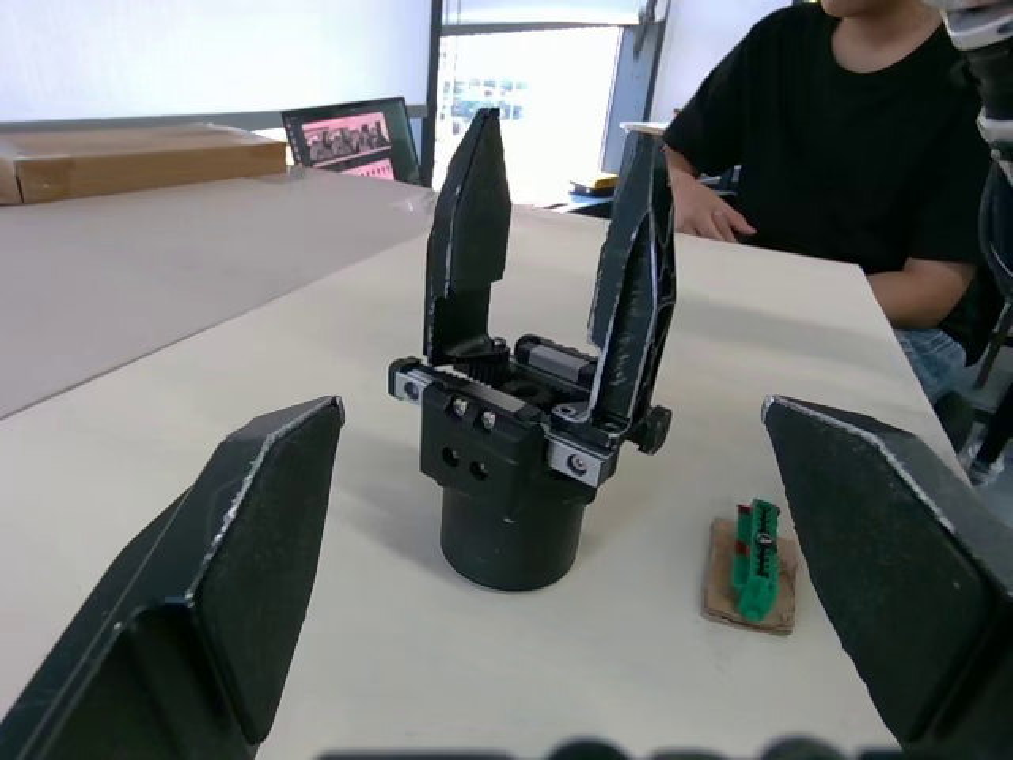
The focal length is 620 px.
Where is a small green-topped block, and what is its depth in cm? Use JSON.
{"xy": [754, 566], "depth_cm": 19.5}
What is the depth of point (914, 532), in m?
0.067
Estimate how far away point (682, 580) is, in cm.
21.5
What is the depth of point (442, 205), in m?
0.175
